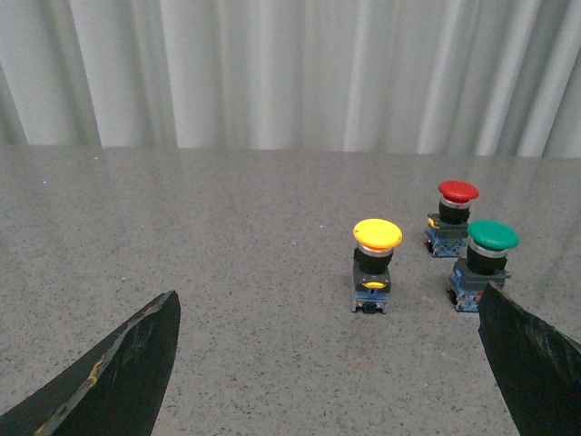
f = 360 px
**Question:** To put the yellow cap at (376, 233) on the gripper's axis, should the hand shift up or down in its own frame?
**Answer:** down

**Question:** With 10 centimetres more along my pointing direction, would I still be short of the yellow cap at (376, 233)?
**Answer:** yes

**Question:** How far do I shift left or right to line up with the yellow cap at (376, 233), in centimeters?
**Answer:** right by 6.0

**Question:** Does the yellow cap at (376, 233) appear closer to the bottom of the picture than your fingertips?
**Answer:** no

